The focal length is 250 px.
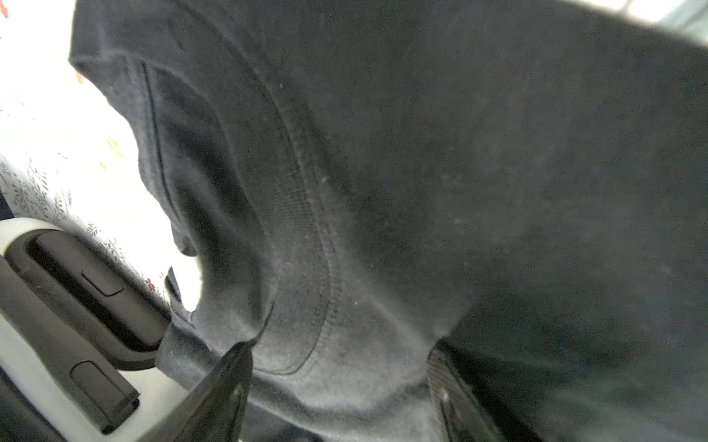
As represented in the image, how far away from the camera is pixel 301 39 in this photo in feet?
0.254

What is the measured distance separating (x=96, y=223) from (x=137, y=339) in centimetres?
11.1

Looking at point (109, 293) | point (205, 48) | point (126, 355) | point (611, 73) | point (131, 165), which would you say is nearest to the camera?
point (611, 73)

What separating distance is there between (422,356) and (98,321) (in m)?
0.255

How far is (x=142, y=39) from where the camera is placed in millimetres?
89

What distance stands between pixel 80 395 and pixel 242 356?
0.164 meters

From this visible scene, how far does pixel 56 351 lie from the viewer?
0.561 ft

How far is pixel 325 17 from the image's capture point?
0.074 meters

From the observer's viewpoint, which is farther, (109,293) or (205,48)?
(109,293)

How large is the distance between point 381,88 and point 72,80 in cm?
19.5

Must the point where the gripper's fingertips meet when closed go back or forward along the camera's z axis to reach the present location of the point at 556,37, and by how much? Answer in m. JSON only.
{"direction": "back", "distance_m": 0.034}

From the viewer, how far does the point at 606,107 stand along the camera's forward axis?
0.061 m

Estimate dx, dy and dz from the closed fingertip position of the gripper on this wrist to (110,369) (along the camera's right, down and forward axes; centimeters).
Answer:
(-16.3, 5.2, 8.1)

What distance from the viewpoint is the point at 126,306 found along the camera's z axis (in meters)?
0.218

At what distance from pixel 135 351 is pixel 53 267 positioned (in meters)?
0.111

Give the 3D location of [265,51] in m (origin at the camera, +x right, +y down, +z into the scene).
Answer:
(-0.024, -0.050, 0.080)

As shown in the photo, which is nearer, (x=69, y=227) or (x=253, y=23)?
(x=253, y=23)

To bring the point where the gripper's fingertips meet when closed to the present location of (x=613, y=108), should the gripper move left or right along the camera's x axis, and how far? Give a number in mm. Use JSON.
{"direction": "right", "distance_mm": 67}

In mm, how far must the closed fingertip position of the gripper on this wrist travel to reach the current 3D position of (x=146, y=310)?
220

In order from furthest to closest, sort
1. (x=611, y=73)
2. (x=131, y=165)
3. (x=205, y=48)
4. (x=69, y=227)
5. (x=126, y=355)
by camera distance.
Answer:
1. (x=69, y=227)
2. (x=126, y=355)
3. (x=131, y=165)
4. (x=205, y=48)
5. (x=611, y=73)

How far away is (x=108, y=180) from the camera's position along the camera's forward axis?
183 millimetres

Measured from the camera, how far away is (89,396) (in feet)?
0.534

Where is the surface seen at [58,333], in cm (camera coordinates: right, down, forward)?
(-20.3, 7.9, 17.7)

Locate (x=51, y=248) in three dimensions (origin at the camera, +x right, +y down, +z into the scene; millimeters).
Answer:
(-267, 28, 228)

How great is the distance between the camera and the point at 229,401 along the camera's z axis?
0.080m

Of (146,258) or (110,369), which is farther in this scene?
(146,258)

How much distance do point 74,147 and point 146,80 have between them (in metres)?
0.154
